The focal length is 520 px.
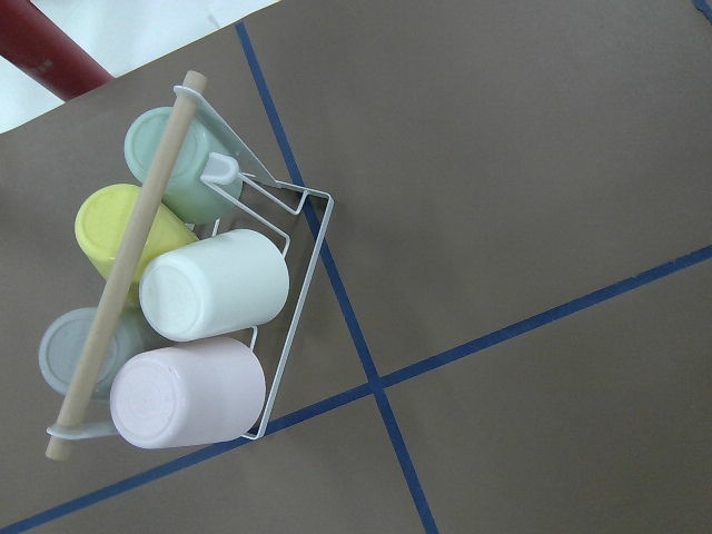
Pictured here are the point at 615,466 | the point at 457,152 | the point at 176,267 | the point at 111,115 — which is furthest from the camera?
the point at 111,115

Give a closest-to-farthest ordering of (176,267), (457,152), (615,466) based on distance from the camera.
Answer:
(176,267) → (615,466) → (457,152)

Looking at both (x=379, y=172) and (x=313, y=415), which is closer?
(x=313, y=415)

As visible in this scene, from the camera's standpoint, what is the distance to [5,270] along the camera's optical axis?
530 millimetres

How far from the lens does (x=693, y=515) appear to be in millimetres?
390

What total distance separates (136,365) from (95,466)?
0.229 m

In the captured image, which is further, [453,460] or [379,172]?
[379,172]

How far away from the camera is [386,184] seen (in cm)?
48.1

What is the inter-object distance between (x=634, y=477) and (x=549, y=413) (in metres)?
0.078

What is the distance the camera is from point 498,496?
0.416m

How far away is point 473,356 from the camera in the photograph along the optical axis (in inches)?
17.30

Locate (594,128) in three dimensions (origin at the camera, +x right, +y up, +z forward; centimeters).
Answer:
(21.1, 12.6, 45.9)

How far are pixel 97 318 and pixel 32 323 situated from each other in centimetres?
26.2

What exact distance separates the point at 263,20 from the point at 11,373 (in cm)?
43.5

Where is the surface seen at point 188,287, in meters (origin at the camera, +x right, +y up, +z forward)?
(-0.105, -0.011, 0.323)

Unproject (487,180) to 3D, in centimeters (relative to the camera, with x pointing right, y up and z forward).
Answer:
(11.8, 8.0, 46.6)

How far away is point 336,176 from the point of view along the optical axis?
1.611 ft

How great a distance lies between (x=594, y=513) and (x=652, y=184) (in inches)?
10.80

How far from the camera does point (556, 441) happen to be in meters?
0.416

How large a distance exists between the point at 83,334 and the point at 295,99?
0.301m

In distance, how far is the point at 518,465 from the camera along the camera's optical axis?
16.43 inches

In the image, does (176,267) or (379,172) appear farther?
(379,172)

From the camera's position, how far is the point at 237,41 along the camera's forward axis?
53.7cm
